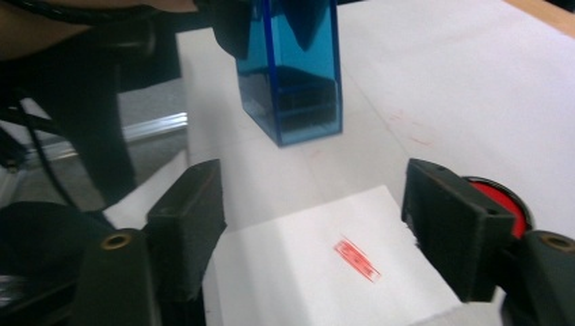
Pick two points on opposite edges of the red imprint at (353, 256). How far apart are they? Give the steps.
Actual span ≈ 3.5 cm
Edges: (339, 242), (376, 278)
Apparent span = √((376 − 339)² + (278 − 242)²) = 52 px
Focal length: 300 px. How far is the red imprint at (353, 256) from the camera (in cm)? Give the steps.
Depth = focal length × actual span / apparent span = 300 × 3.5 / 52 = 20.2 cm
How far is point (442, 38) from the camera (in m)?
0.397
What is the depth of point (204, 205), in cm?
8.3
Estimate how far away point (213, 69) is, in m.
0.380
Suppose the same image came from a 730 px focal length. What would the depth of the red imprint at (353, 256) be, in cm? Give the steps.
Depth = focal length × actual span / apparent span = 730 × 3.5 / 52 = 49.1 cm
